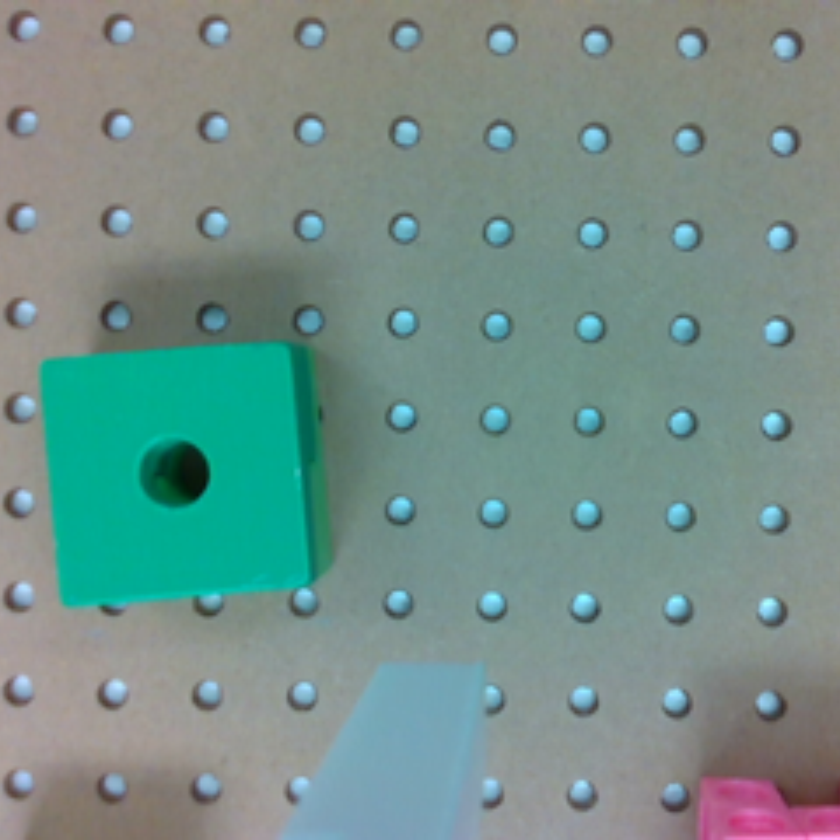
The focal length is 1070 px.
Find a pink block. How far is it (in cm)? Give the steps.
Location: (740, 810)
Opposite edges: (701, 808), (785, 808)
Span in pixels = 785 - 701 = 84 px
Real span ≈ 2.1 cm
Distance = focal length * real span / span in pixels = 1070 * 2.1 / 84 = 26.8 cm
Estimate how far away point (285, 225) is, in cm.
28.9
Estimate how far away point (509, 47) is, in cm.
29.0
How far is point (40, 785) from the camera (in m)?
0.29
